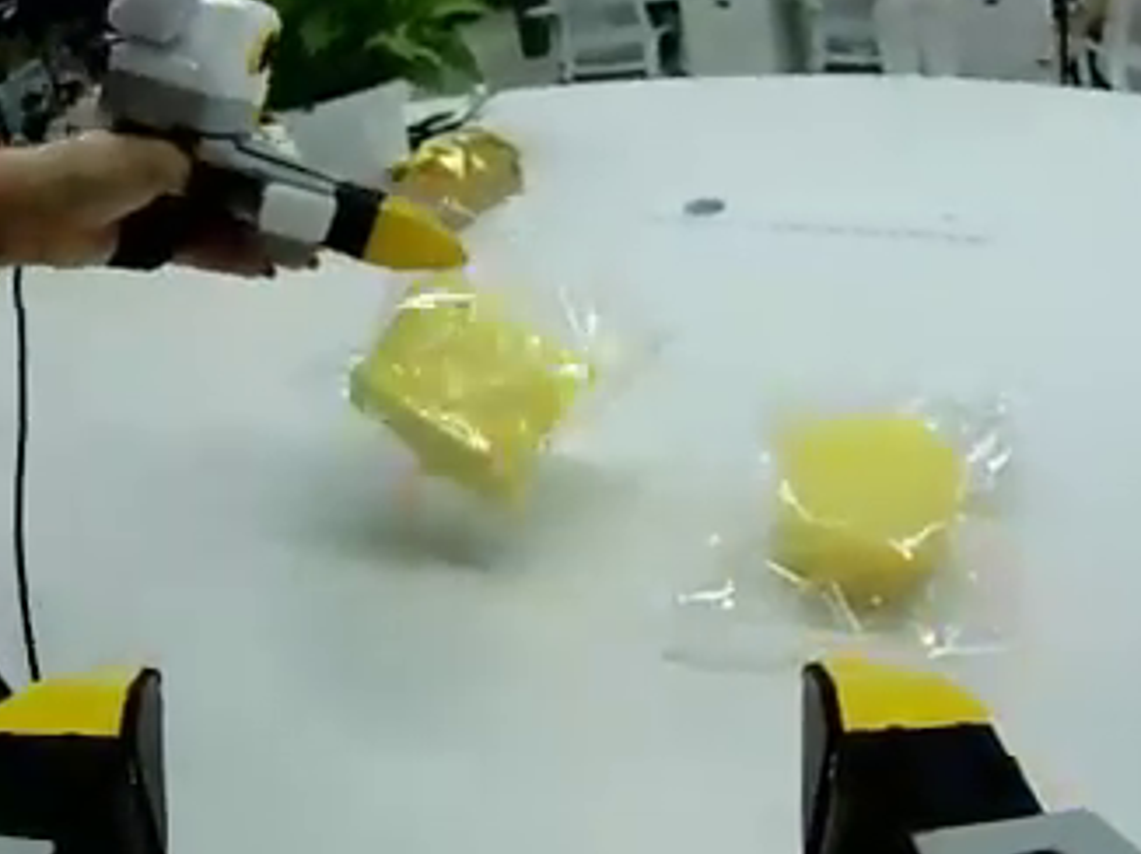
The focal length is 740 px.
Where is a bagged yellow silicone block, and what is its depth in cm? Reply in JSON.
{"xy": [474, 386], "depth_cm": 33.7}
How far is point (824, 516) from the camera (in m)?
0.24
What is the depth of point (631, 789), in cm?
20.8
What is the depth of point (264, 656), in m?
0.29
